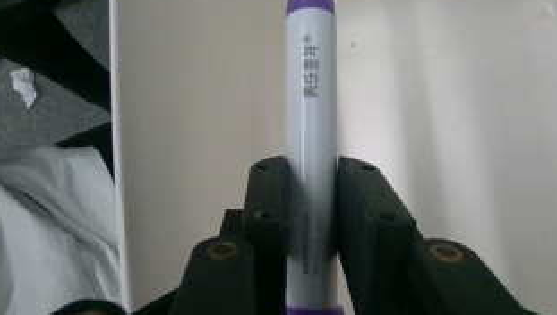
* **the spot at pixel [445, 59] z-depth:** 0.216 metres
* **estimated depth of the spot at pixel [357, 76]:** 0.230 metres
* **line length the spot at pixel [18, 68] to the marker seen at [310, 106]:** 1.449 metres
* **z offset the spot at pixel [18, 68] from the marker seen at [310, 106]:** 1.143 metres
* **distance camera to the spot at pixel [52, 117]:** 1.170 metres
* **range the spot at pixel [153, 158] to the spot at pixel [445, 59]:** 0.174 metres
